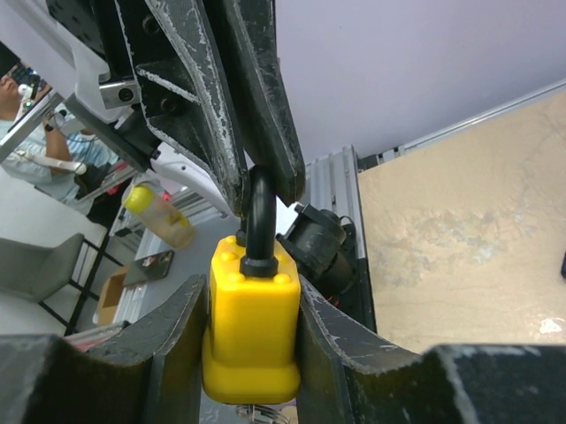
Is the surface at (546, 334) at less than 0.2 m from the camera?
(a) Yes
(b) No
(b)
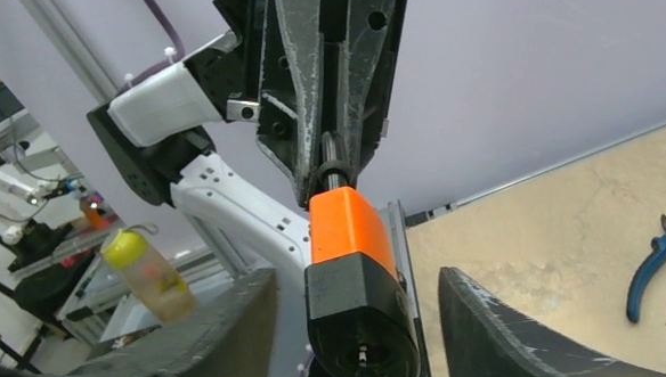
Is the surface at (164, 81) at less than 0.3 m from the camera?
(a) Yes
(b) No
(b)
